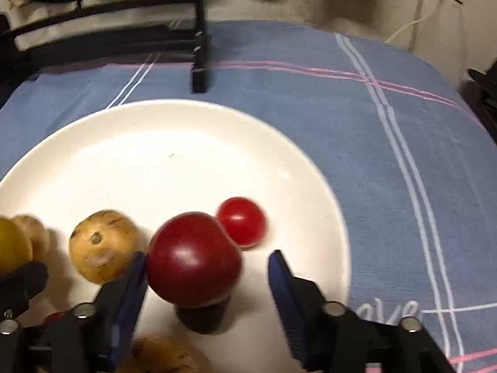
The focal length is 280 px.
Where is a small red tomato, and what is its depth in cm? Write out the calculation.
Position in the image: (242, 220)
Edges: (228, 198), (260, 243)
Apparent size = sqrt((260 - 228)**2 + (243 - 198)**2) = 55 px
Real size ~ 3.3 cm
Distance = focal length * real size / apparent size = 280 * 3.3 / 55 = 16.8 cm
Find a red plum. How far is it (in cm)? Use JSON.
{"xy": [193, 258], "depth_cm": 10.4}
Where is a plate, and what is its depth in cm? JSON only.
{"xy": [146, 147], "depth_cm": 22.9}
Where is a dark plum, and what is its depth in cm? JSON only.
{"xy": [204, 316], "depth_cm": 13.7}
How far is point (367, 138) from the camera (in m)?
0.230
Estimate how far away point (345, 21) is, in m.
0.752
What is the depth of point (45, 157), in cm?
20.6
